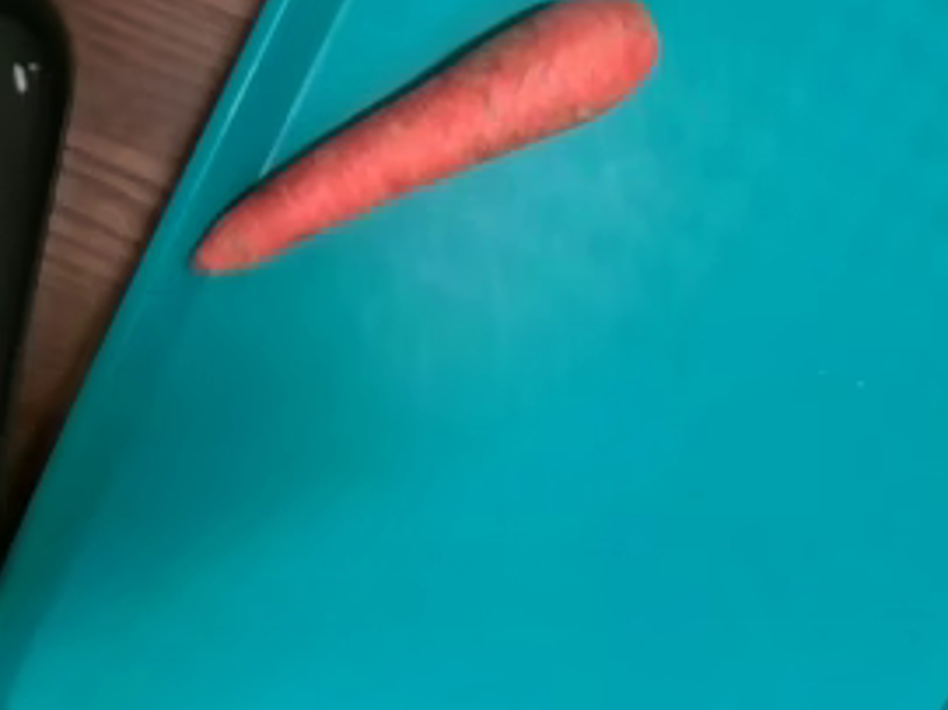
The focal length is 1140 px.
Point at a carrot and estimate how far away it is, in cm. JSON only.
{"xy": [564, 64], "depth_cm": 27.5}
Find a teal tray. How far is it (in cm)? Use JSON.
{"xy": [589, 505], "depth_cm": 33.4}
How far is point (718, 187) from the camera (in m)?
0.318
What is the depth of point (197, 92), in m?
0.287
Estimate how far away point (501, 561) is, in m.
0.333
